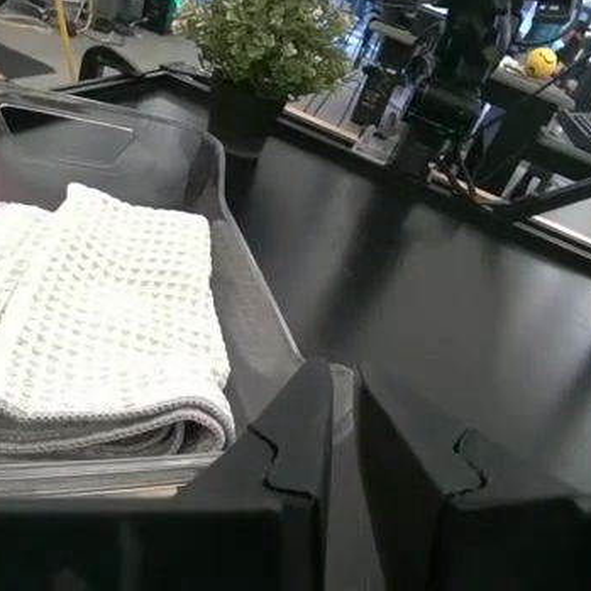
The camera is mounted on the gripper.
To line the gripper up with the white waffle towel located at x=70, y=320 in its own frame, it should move 102 mm to the left and 32 mm down.
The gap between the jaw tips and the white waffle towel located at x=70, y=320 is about 152 mm.
